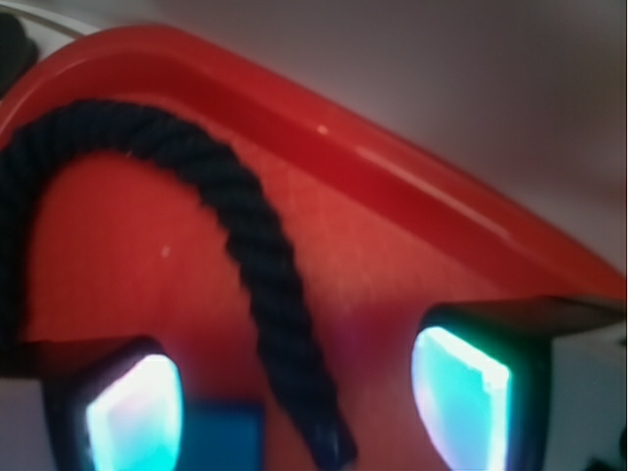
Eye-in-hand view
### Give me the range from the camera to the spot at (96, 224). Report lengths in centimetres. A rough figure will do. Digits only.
11

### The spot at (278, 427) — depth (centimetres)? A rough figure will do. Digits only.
9

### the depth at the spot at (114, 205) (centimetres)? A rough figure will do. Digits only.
11

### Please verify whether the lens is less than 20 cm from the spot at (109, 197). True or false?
true

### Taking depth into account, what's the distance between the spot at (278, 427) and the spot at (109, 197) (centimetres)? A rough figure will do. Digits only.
10

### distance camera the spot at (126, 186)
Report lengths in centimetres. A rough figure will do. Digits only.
11

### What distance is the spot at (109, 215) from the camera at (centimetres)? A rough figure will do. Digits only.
11

